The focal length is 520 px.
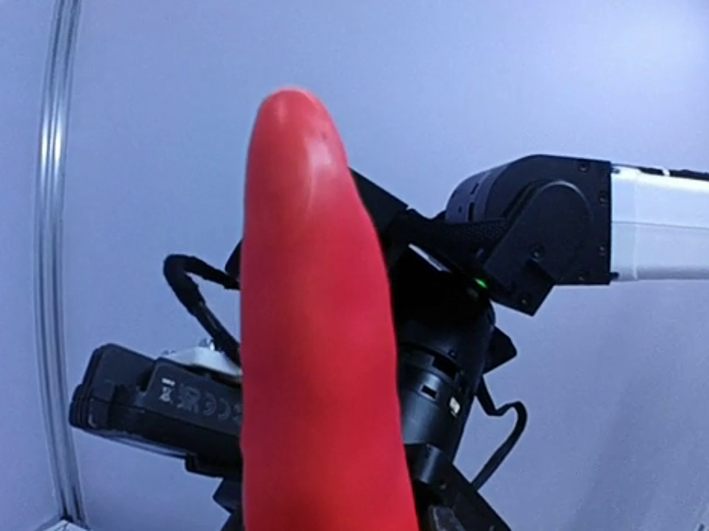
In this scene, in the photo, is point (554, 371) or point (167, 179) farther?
point (167, 179)

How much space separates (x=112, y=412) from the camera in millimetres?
114

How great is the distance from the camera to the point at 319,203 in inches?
2.79

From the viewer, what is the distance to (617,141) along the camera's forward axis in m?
0.493

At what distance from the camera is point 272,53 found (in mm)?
573

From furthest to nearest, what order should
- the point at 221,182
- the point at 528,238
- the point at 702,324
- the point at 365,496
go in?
1. the point at 221,182
2. the point at 702,324
3. the point at 528,238
4. the point at 365,496

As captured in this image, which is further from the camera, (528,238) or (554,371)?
(554,371)

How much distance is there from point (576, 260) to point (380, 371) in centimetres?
16.8

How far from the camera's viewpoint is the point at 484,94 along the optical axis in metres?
0.522

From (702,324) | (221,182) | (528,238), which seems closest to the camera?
(528,238)

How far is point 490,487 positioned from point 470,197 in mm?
416

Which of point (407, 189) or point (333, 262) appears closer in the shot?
point (333, 262)

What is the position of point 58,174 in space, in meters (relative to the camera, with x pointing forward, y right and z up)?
(0.647, -0.423, 0.131)

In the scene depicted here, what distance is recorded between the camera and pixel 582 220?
0.208m

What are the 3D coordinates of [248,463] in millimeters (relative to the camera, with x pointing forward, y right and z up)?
(74, -16, -30)

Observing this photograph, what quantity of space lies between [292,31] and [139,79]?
0.723ft

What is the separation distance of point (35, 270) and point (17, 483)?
30.8cm

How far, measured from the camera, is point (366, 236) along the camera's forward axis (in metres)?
0.076

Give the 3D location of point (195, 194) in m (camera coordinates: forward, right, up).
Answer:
(0.601, -0.192, 0.086)

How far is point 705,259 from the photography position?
232 mm

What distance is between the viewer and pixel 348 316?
0.235 ft

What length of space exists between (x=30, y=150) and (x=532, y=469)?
76.8 centimetres

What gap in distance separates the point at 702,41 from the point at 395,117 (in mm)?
378
